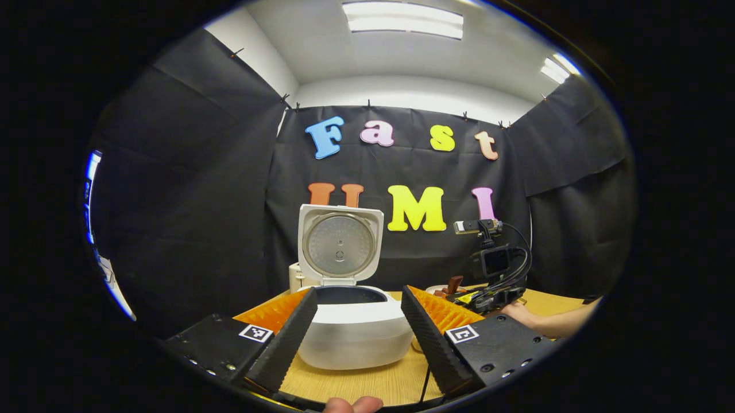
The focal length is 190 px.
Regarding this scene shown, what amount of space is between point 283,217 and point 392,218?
59.0 centimetres

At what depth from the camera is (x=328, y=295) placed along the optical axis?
16.65 inches

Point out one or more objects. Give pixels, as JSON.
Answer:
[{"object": "spoon", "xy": [453, 284]}, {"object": "white rice cooker", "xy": [356, 338]}]

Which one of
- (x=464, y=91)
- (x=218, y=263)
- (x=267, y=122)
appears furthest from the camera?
(x=464, y=91)

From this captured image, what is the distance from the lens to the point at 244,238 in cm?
75.4

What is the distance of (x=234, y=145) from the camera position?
67.4cm

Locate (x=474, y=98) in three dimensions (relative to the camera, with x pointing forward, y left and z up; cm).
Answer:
(120.6, -103.8, 121.8)

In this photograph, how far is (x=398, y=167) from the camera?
39.84 inches

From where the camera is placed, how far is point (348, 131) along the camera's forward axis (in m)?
1.053

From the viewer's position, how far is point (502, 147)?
91.7 cm

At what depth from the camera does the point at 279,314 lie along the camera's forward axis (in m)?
0.090

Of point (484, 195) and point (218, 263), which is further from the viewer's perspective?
point (484, 195)

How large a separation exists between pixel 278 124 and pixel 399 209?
3.211 ft

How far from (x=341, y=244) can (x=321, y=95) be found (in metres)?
1.865

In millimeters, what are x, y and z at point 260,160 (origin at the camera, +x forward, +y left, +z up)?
(865, 591, 315)

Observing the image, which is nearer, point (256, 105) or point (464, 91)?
point (256, 105)

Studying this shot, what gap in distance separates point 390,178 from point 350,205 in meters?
0.284

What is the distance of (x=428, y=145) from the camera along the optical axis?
3.372 feet
